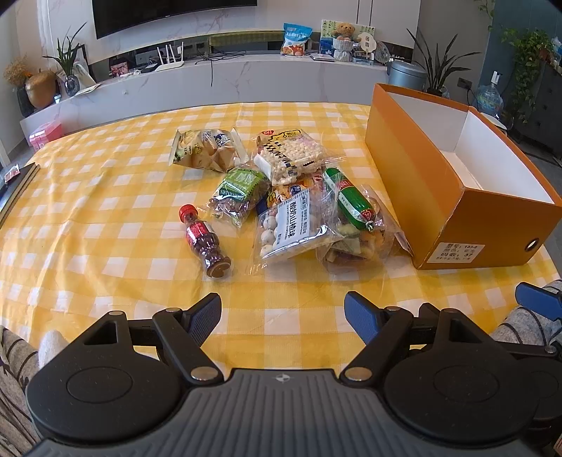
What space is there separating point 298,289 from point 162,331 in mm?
179

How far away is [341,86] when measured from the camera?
1507mm

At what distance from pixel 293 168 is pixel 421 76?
1.565 meters

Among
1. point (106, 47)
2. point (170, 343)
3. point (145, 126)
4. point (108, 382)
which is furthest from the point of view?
point (106, 47)

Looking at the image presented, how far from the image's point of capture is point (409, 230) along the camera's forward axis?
281 millimetres

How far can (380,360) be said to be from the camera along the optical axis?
0.065m

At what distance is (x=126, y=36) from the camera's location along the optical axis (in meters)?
1.250

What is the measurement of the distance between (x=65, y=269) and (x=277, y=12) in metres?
1.877

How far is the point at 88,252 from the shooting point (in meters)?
0.266

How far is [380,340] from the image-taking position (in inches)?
3.00

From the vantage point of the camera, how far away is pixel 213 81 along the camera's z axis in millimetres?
1439

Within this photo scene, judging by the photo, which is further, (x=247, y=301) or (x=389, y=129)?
(x=389, y=129)

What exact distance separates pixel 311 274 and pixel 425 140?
184mm

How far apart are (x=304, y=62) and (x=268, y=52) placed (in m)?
0.332

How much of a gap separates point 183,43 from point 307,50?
2.905ft

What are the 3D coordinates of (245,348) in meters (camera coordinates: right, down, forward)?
(-0.032, 0.096, 0.208)

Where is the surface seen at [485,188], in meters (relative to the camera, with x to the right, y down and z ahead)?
(0.361, -0.083, 0.360)

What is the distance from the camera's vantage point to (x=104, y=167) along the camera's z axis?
39.2 cm

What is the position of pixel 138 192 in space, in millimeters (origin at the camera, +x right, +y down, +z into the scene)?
(-214, -63, 343)

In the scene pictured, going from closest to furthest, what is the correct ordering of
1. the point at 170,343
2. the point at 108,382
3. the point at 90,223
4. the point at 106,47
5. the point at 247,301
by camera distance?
the point at 108,382 < the point at 170,343 < the point at 247,301 < the point at 90,223 < the point at 106,47

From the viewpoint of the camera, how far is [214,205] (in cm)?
31.1

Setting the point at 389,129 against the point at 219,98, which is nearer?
the point at 389,129
